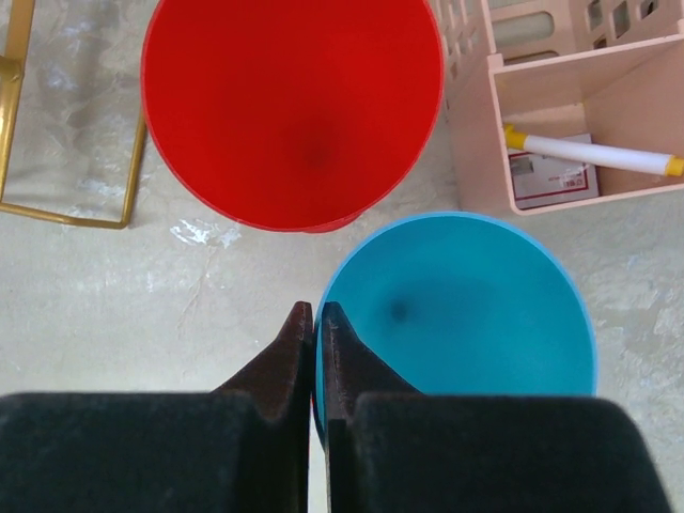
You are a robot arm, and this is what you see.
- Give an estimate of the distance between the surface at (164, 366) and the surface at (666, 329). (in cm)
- 31.6 cm
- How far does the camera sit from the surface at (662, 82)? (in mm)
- 215 mm
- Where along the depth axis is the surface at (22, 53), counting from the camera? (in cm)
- 24.3 cm
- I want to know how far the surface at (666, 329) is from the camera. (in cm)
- 29.0 cm
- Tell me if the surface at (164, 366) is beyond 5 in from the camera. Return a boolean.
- true
